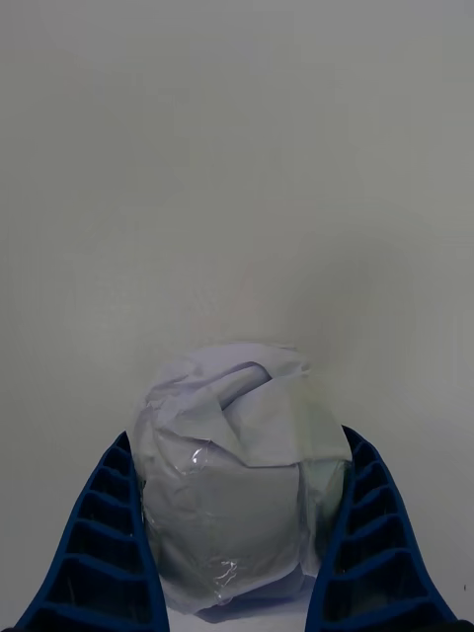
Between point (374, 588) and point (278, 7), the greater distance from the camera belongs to point (278, 7).
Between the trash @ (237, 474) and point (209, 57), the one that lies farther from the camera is point (209, 57).
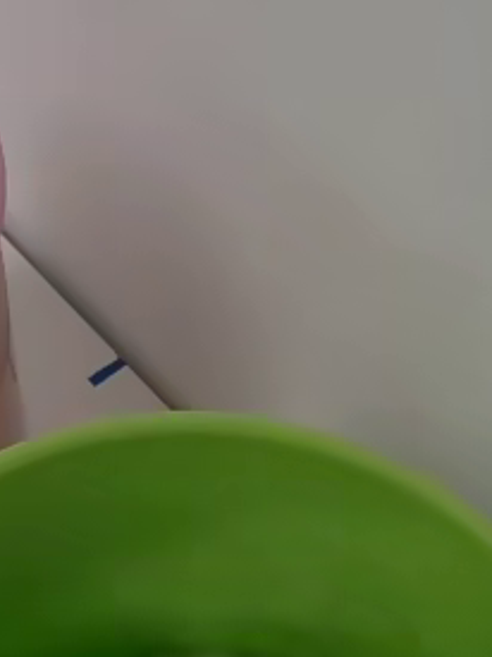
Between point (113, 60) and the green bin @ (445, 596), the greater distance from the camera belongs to point (113, 60).
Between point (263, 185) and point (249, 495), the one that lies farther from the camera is point (263, 185).
